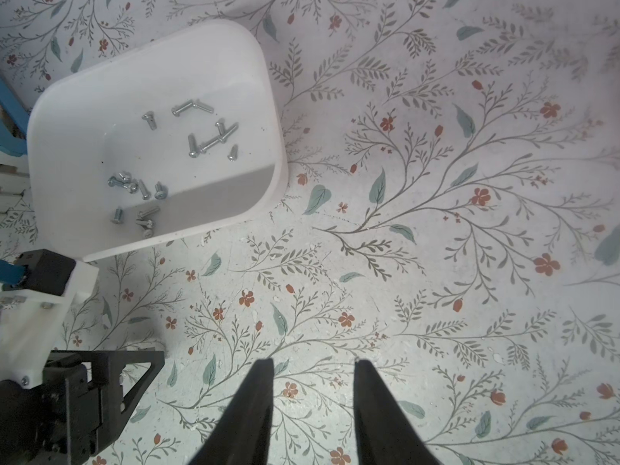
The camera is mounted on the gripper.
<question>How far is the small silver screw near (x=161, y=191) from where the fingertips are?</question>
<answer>27.3 cm</answer>
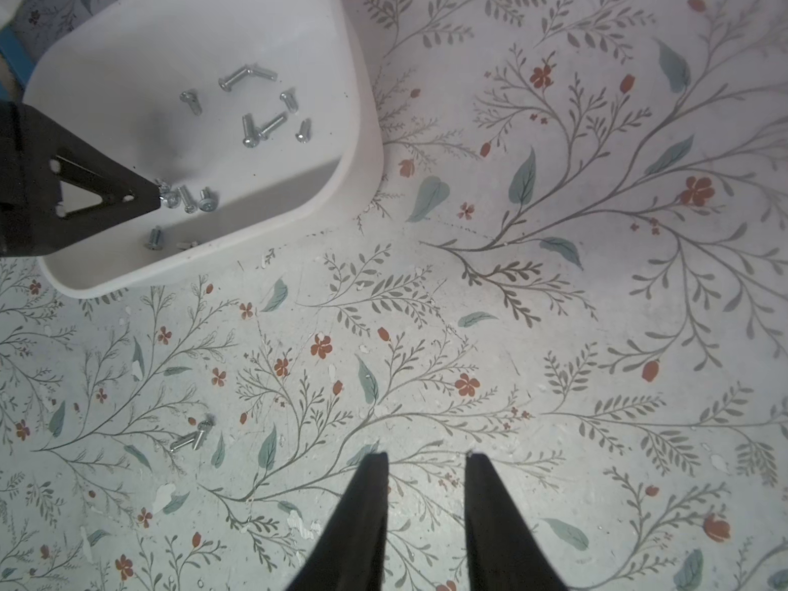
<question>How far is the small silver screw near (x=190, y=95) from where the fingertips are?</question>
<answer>31.7 cm</answer>
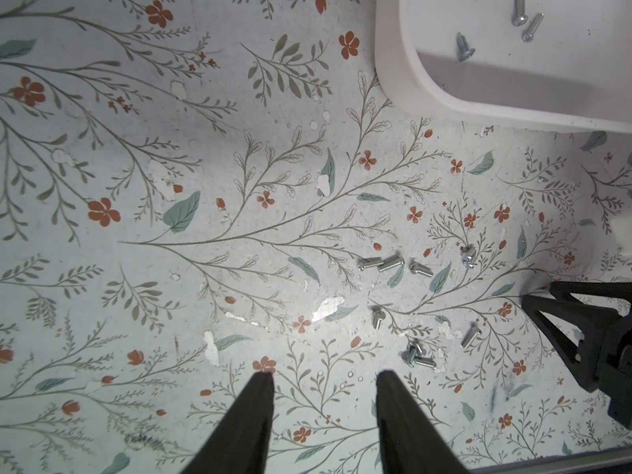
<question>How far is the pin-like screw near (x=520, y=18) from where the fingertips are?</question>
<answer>28.2 cm</answer>
